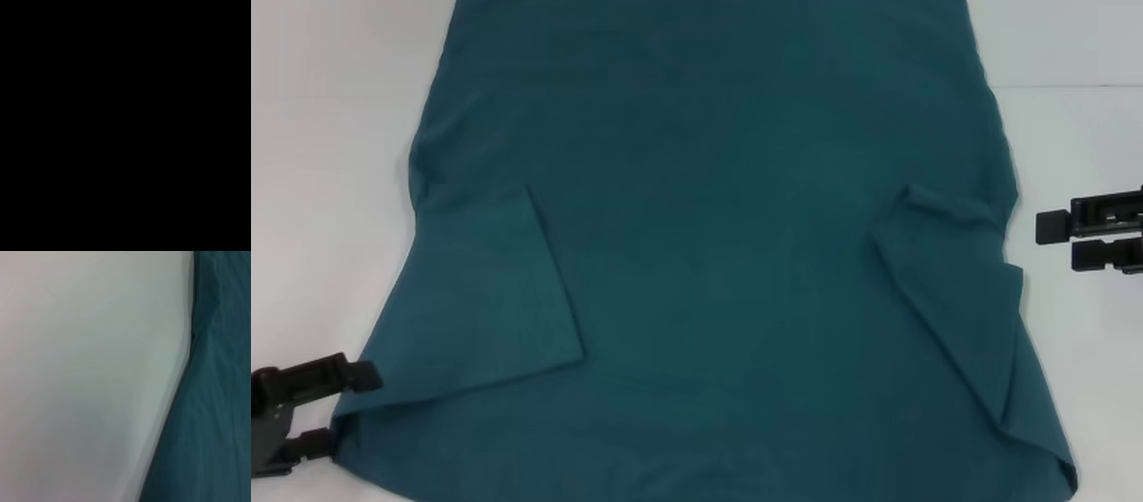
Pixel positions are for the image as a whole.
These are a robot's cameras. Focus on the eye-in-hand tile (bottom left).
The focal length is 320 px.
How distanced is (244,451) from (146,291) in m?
0.20

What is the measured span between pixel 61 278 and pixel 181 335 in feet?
0.44

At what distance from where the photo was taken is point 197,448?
262 millimetres

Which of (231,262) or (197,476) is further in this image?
(231,262)

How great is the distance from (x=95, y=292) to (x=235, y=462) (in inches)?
8.70

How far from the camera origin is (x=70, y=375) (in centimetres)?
17.1

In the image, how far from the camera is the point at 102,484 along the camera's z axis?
0.17 metres

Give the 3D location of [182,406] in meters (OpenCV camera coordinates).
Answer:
(0.046, 0.024, 0.258)

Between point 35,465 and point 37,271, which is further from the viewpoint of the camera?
point 37,271

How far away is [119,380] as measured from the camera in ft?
0.67

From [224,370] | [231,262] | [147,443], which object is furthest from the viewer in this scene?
[231,262]

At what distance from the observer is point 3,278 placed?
0.15 meters

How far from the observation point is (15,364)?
145 millimetres

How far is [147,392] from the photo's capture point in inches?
8.82

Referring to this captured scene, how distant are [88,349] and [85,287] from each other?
0.04 m

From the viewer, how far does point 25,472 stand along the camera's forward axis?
0.456 ft

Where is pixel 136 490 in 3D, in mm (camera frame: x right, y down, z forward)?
(7, 69, 194)
